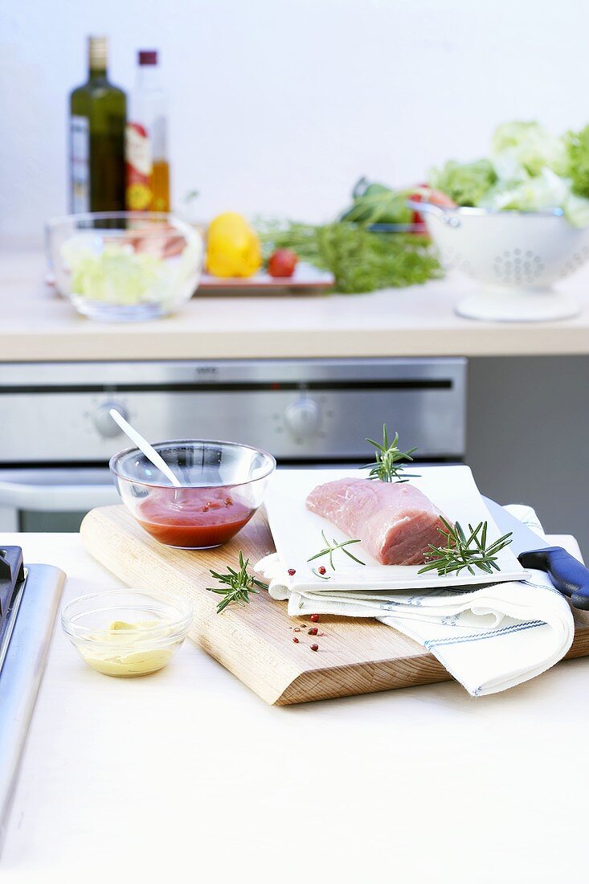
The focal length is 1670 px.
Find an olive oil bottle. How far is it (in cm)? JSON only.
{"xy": [96, 138], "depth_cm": 283.5}
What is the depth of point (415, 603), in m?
1.546
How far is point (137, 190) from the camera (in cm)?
288.1
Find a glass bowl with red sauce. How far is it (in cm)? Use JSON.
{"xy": [200, 493], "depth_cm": 164.1}
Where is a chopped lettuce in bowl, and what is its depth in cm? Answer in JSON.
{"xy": [125, 263], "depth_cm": 252.2}
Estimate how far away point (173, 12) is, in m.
3.104
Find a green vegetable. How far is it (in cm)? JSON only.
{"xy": [355, 253], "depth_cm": 278.5}
